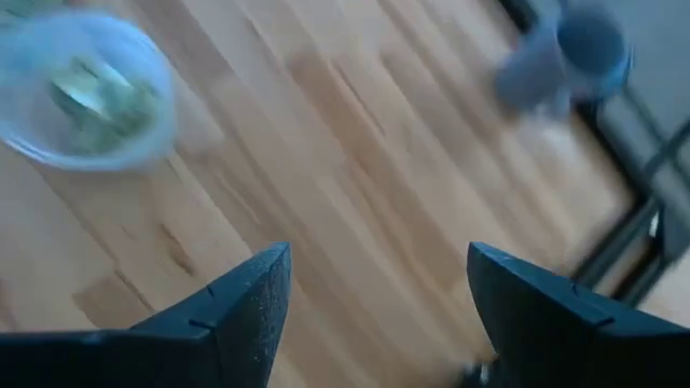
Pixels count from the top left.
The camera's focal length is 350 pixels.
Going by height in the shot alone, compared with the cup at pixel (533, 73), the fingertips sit lower.
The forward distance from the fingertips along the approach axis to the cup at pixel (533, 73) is 280 millimeters.
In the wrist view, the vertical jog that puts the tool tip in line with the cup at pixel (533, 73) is 47 millimeters up.
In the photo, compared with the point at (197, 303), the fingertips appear higher.
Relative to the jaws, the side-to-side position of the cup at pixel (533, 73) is 174 millimeters right.
